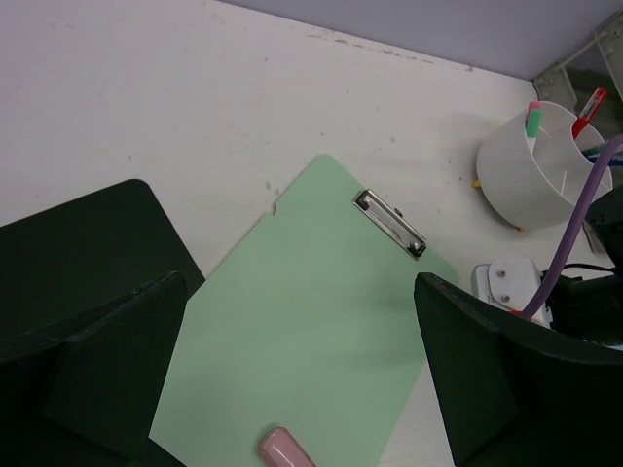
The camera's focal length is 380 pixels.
**Question:** how far away is point <123, 17> from point <149, 337>
(a) 39.2 centimeters
(b) 20.4 centimeters
**Answer:** a

**Question:** How far is the green clipboard located at <321, 322> from where the picture was taken?
(a) 19.3 centimeters
(b) 65.1 centimeters
(c) 119.4 centimeters
(d) 35.5 centimeters
**Answer:** d

**Question:** Camera-to-pink eraser located at <282, 449> range?
(a) 19.5 centimeters
(b) 29.1 centimeters
**Answer:** b

**Question:** More than 4 centimeters between the camera and point <470, 331>?
(a) Yes
(b) No
**Answer:** a

**Question:** Which is closer to where the photo was taken from, point <508, 371> or point <4, 284>?
(a) point <508, 371>
(b) point <4, 284>
**Answer:** a

**Question:** In three-dimensional space, how far apart are the green clipboard located at <321, 322> and the pink eraser located at <282, 449>?
(a) 37.3 centimeters
(b) 11.1 centimeters
(c) 20.3 centimeters
(d) 68.5 centimeters
**Answer:** b

**Question:** I need the actual distance from point <470, 331> to point <508, 371>, not the on-screen one.
(a) 0.9 centimeters
(b) 4.1 centimeters
(c) 0.4 centimeters
(d) 1.9 centimeters
**Answer:** d

